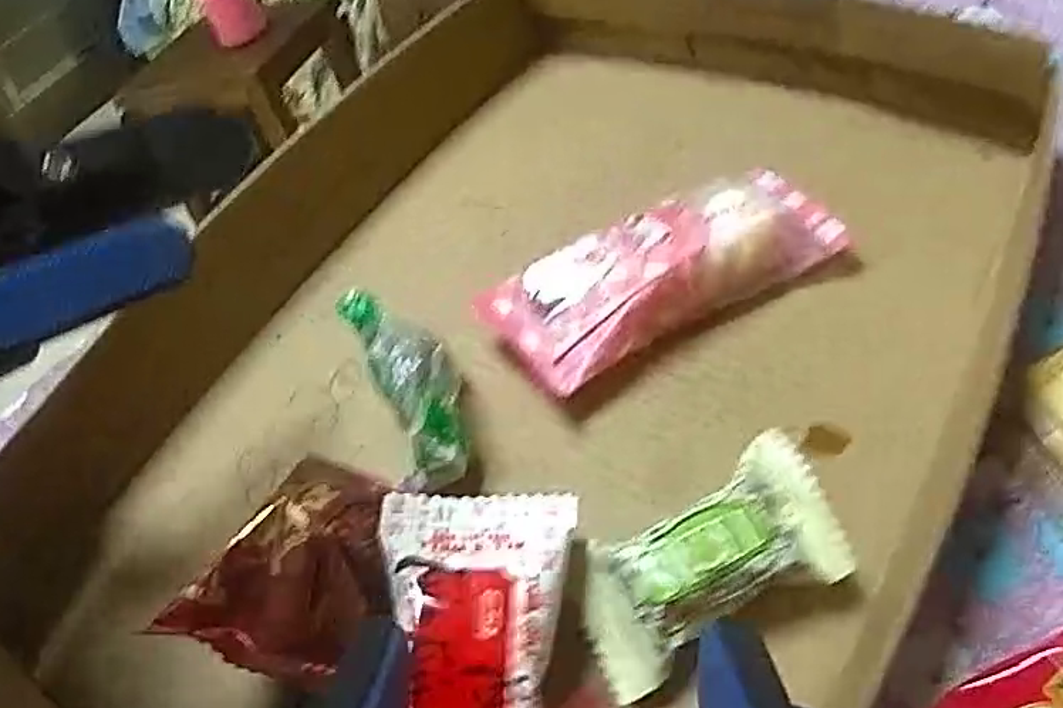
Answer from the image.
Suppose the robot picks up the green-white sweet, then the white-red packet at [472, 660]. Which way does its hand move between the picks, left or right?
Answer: left
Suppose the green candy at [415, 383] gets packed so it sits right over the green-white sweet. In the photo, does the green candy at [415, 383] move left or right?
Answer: right
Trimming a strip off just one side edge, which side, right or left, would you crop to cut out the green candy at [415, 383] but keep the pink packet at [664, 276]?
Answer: left
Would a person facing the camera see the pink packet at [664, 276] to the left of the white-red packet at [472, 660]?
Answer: yes
